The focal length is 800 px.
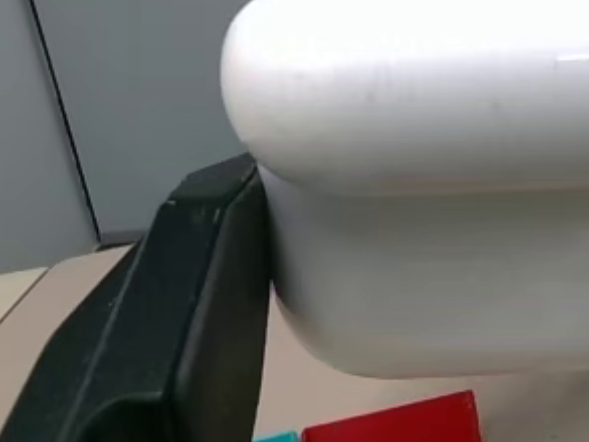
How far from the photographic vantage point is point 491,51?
67 millimetres

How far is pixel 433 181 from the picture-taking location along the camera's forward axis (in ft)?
0.25

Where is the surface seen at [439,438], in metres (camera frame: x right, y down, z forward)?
(0.057, 0.086, 0.317)

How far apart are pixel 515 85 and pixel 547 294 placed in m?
0.03

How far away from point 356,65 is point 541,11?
0.057 feet

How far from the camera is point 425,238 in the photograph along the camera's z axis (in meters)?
0.09

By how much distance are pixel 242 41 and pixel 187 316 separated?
0.083 feet

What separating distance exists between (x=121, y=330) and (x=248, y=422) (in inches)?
0.86

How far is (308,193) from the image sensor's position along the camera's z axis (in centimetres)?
8.6

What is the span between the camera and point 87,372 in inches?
2.59

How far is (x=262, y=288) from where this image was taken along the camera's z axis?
3.62 inches

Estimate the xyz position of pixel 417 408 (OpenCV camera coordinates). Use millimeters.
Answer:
(49, 73, 316)

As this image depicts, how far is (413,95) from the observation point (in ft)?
0.23

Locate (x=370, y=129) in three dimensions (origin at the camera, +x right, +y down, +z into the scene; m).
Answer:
(0.007, -0.008, 0.071)

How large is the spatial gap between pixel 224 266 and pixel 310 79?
0.02 meters

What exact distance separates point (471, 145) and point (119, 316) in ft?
0.11

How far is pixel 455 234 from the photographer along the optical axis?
86 mm

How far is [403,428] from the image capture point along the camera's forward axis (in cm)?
31.7
